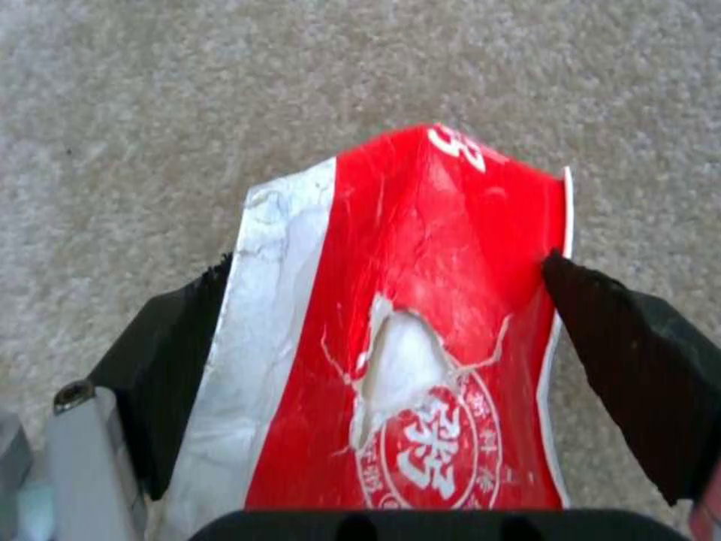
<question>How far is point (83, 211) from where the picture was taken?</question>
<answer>158 millimeters.</answer>
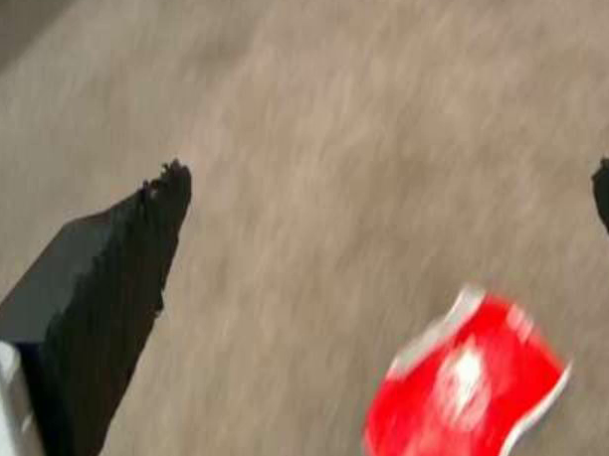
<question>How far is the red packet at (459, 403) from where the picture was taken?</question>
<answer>361 millimeters.</answer>
